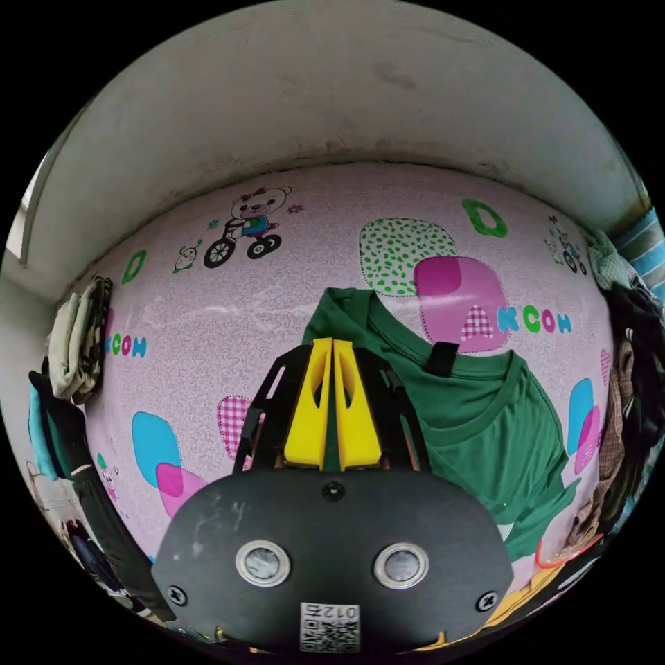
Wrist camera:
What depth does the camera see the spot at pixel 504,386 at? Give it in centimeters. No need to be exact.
About 16 centimetres
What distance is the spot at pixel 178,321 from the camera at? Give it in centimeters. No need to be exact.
About 21 centimetres
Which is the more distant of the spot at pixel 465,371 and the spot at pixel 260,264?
The spot at pixel 260,264
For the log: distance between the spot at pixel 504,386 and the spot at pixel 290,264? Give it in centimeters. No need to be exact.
About 28 centimetres
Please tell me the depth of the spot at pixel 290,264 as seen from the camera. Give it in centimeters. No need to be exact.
About 22 centimetres
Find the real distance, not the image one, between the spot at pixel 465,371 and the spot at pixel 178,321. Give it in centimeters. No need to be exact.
About 35 centimetres
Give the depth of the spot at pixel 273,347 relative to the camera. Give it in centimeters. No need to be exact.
About 19 centimetres
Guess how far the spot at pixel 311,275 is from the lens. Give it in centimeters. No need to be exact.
About 21 centimetres
